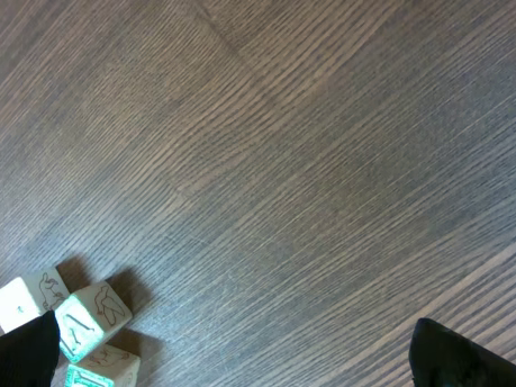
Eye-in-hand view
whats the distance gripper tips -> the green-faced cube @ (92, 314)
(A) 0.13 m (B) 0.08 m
A
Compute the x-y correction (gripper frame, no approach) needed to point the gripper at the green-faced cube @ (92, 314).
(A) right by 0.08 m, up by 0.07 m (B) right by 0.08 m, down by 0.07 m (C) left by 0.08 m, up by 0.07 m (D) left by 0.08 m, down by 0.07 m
D
